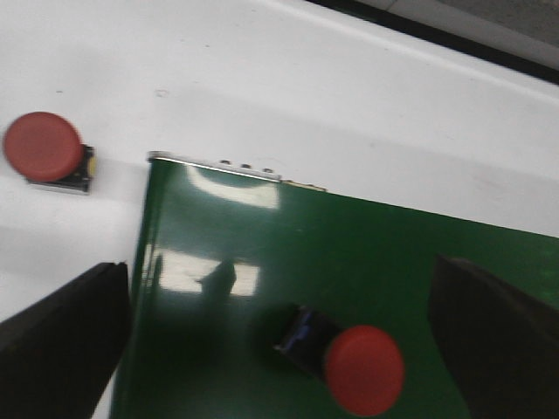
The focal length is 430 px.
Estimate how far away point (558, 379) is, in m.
0.070
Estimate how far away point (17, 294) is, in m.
0.283
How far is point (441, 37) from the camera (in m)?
0.421
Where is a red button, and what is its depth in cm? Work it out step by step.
Location: (44, 148)
Edge pixels: (16, 120), (69, 173)
Apparent span = √((69 - 16)² + (173 - 120)²) = 75 px
Physical span ≈ 3.9 cm
Depth = focal length × physical span / apparent span = 430 × 3.9 / 75 = 22.4 cm
